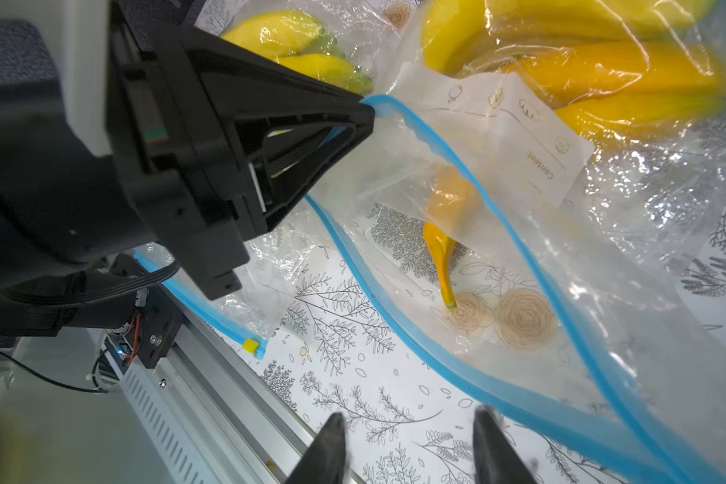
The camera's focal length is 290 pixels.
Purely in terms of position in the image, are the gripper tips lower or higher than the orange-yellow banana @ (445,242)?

lower

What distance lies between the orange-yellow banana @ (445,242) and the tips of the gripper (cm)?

13.5 centimetres

